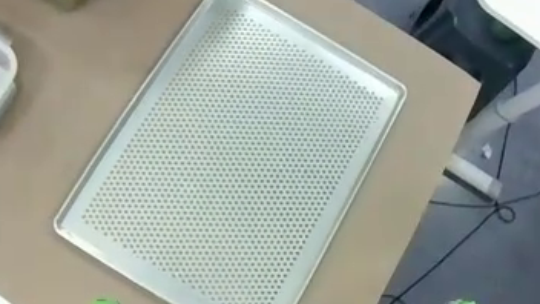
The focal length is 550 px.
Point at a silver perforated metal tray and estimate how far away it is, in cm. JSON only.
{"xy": [214, 194], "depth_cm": 68.8}
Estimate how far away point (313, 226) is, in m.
0.699
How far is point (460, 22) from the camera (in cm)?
134.4
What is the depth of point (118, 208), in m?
0.665
